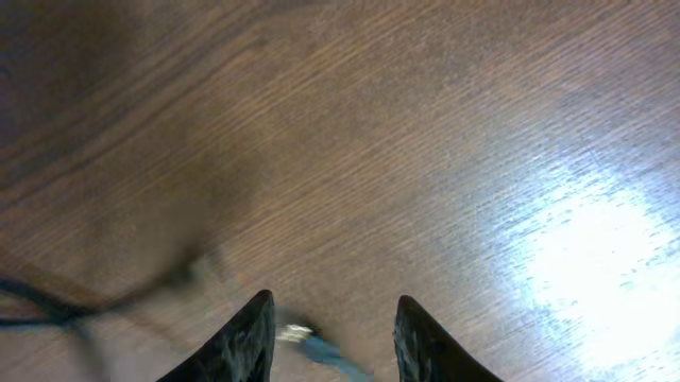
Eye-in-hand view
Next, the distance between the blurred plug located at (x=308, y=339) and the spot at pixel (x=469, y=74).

~16.2 cm

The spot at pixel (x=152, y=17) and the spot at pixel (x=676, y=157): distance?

~26.7 cm

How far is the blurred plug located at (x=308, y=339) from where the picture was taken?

~19.1 cm

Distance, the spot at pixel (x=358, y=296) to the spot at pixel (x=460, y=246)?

~6.0 cm

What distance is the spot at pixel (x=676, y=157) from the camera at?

~16.8 cm

